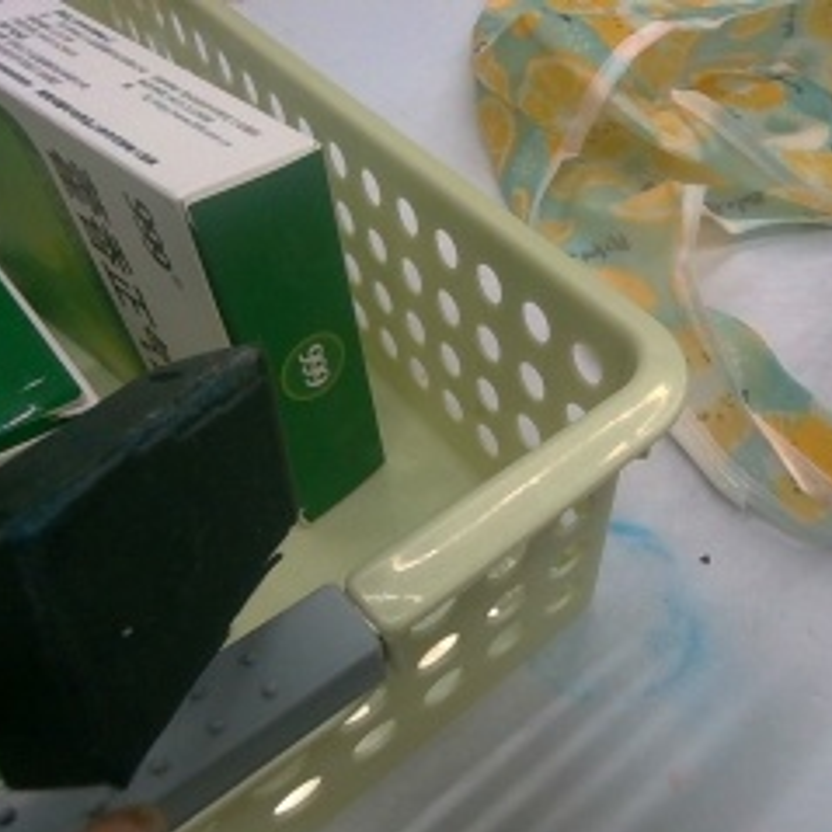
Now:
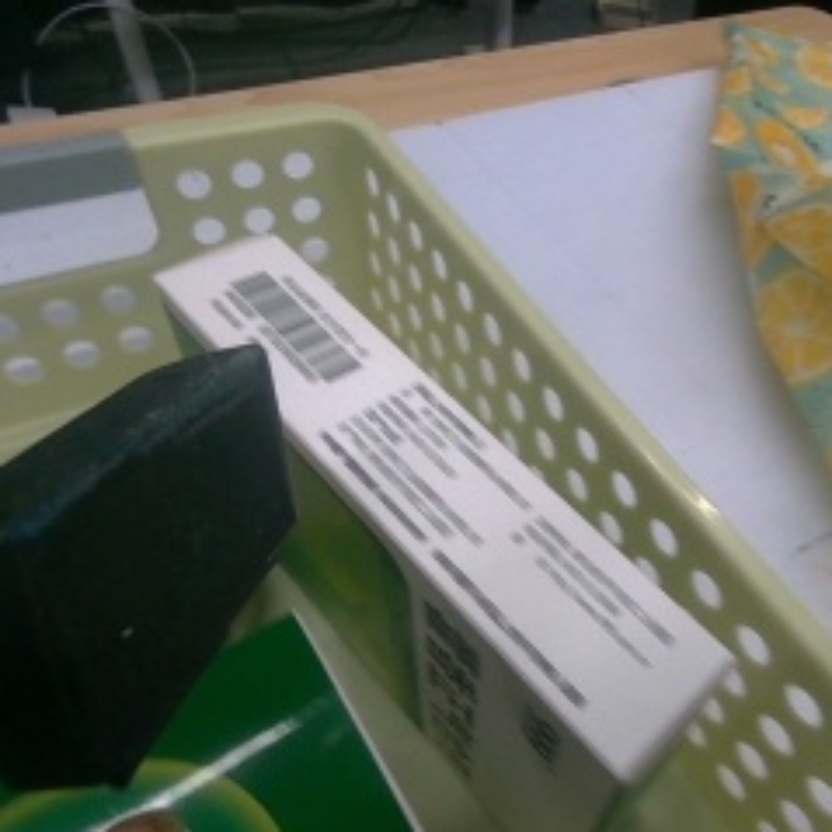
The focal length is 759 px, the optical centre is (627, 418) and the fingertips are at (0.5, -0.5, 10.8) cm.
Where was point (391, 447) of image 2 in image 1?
[16, 40]
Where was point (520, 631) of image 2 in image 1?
[107, 127]
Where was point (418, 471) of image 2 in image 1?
[39, 52]
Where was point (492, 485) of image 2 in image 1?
[113, 60]
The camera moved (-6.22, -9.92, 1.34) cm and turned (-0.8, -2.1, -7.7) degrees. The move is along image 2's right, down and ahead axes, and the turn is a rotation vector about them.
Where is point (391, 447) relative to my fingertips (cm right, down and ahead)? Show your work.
In image 1: (16, 40)
Lens distortion: small
Corrected for the turn = (16, 40) rotated by (0.8, 2.1, 7.7) degrees = (111, -38)
Shift in y = -38 - 447 = -485 px
Pixels from centre = -38 - 418 = -456 px
Depth = (focal length * move down - pixels from centre * move ahead) / shift = (759 * (-9.92) - (-456) * 1.34) / (-485) = (-7529.28 - (-611.04)) / (-485) = -6918.24 / (-485) = 14.3 cm
Right of the camera = (x - centre x) * depth / focal length = (391 - 627) * 14.3 / 759 = -4.4 cm
Down from the camera = (y - centre y) * depth / focal length = (447 - 418) * 14.3 / 759 = 0.5 cm
Offset = (right, down, depth) - fingertips = (-4.4, 0.5, 14.3) - (0.5, -0.5, 10.8) = (-4.9, 1.0, 3.5) cm
Would the fingertips close on that exact spot? no
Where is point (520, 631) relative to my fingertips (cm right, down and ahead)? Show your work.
In image 1: (107, 127)
Lens distortion: small
Corrected for the turn = (107, 127) rotated by (0.8, 2.1, 7.7) degrees = (187, 57)
Shift in y = 57 - 631 = -574 px
Pixels from centre = 57 - 418 = -361 px
Depth = (focal length * move down - pixels from centre * move ahead) / shift = (759 * (-9.92) - (-361) * 1.34) / (-574) = (-7529.28 - (-483.74)) / (-574) = -7045.54 / (-574) = 12.3 cm
Right of the camera = (x - centre x) * depth / focal length = (520 - 627) * 12.3 / 759 = -1.7 cm
Down from the camera = (y - centre y) * depth / focal length = (631 - 418) * 12.3 / 759 = 3.5 cm
Offset = (right, down, depth) - fingertips = (-1.7, 3.5, 12.3) - (0.5, -0.5, 10.8) = (-2.2, 4.0, 1.5) cm
Would the fingertips close on that exact spot? no
